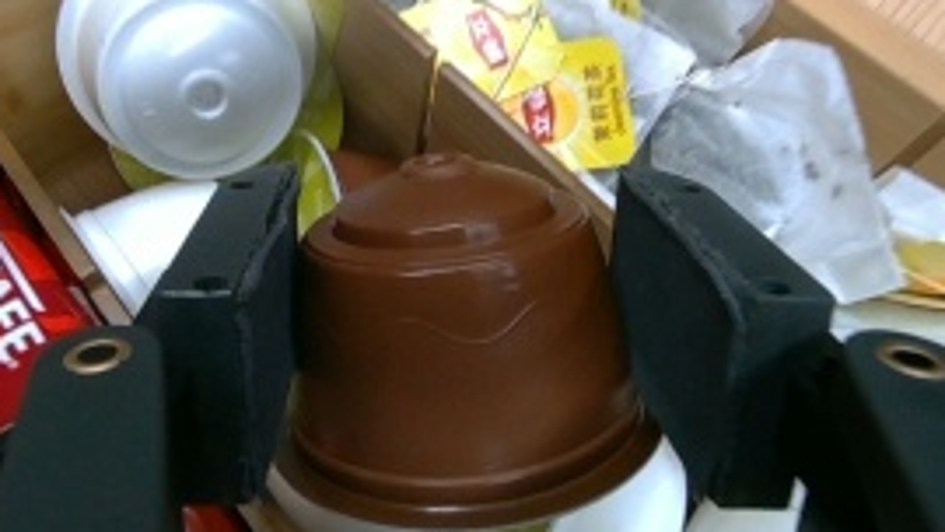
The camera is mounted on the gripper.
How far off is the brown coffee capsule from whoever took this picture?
7.5 centimetres.
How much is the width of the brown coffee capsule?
3.7 centimetres.
